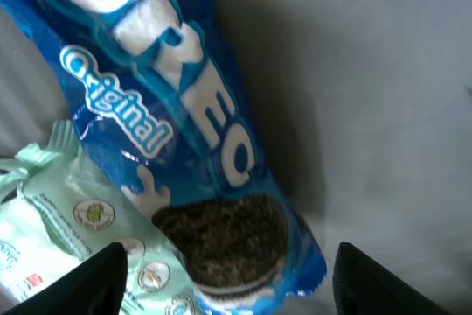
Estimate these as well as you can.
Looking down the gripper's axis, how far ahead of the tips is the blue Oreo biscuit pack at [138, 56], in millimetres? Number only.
16

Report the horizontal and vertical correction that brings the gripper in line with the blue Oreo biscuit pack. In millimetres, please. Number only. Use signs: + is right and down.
-25, -63

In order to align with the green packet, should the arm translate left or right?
left

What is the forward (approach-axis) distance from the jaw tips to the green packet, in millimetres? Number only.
15

